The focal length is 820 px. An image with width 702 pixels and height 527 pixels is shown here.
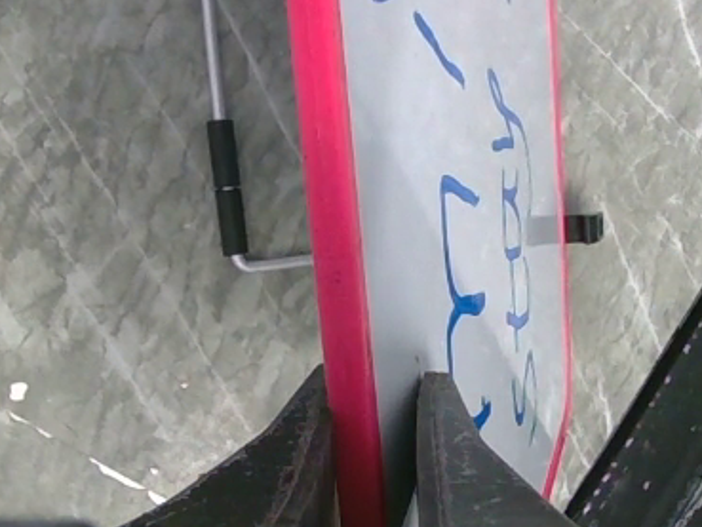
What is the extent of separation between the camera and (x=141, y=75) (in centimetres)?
31.8

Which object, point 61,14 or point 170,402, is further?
point 170,402

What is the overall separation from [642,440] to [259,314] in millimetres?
226

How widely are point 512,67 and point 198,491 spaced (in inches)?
7.34

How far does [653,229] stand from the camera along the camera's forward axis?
42.2 centimetres

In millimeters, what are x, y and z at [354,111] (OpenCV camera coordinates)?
(1, -21, 115)

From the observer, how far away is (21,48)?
30.2 centimetres

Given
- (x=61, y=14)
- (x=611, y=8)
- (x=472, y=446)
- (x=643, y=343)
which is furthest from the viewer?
(x=643, y=343)

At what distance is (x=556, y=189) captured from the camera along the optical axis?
0.322m

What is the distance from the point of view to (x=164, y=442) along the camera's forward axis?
335 millimetres

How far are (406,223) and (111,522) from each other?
245mm

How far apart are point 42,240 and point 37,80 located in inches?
2.25

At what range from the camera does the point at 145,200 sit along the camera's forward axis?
1.061 ft

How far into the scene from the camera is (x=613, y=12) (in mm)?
398

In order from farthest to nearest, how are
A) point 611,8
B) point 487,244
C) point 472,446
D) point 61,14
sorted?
1. point 611,8
2. point 61,14
3. point 487,244
4. point 472,446

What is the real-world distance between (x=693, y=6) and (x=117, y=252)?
312 mm

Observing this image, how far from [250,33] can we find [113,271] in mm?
107

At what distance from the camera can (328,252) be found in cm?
11.3

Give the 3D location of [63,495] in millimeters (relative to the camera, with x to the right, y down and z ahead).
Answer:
(-109, 89, 322)

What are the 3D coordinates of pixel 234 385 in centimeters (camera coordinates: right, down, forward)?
(-4.7, 5.1, 34.3)

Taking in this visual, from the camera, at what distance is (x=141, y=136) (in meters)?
0.320

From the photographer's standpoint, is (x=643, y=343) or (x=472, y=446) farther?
(x=643, y=343)

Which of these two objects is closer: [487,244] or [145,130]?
[487,244]
